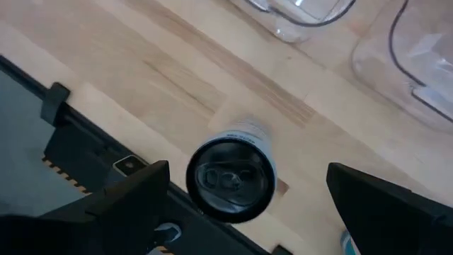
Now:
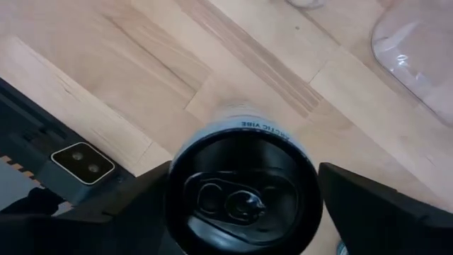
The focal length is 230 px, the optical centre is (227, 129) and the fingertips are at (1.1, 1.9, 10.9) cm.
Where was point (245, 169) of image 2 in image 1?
[230, 161]
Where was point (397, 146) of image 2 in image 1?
[385, 147]
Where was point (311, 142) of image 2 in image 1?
[309, 147]
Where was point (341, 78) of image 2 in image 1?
[329, 95]
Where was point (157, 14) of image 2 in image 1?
[181, 57]
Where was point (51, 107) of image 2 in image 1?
[110, 130]
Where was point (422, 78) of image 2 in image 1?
[400, 90]
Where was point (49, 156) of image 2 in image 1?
[111, 165]
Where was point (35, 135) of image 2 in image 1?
[101, 151]
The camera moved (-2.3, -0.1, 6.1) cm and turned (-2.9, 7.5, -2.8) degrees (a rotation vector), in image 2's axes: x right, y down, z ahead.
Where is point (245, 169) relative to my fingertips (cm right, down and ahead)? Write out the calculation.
Same point in image 1: (230, 161)
Lens distortion: small
With the camera's turn undone = (230, 161) rotated by (2.9, -7.5, 2.8) degrees = (199, 149)
Parallax in x = 199 - 245 = -46 px
Pixels from centre = 199 - 227 = -28 px
Depth = (focal length × move right - pixels from centre × move ahead) / parallax = (230 × (-2.3) - (-28) × 6.1) / (-46) = (-529 - (-170.8)) / (-46) = -358.2 / (-46) = 7.8 cm
Right of the camera = (x - centre x) × depth / focal length = (245 - 227) × 7.8 / 230 = 0.6 cm
Down from the camera = (y - centre y) × depth / focal length = (169 - 129) × 7.8 / 230 = 1.4 cm
From the fingertips = (right, down, depth) - fingertips = (0.6, 1.4, 7.8) - (1.1, 1.9, 10.9) = (-0.5, -0.5, -3.1) cm
Between the fingers? maybe
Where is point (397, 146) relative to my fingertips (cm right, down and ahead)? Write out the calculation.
Same point in image 1: (385, 147)
Lens distortion: small
With the camera's turn undone = (385, 147) rotated by (2.9, -7.5, 2.8) degrees = (343, 141)
Parallax in x = 343 - 397 = -54 px
Pixels from centre = 343 - 227 = 116 px
Depth = (focal length × move right - pixels from centre × move ahead) / parallax = (230 × (-2.3) - 116 × 6.1) / (-54) = (-529 - 707.6) / (-54) = -1236.6 / (-54) = 22.9 cm
Right of the camera ≈ 17.1 cm
Down from the camera ≈ 1.7 cm
From the fingertips = (right, down, depth) - fingertips = (17.1, 1.7, 22.9) - (1.1, 1.9, 10.9) = (16.0, -0.2, 12.0) cm
Between the fingers? no
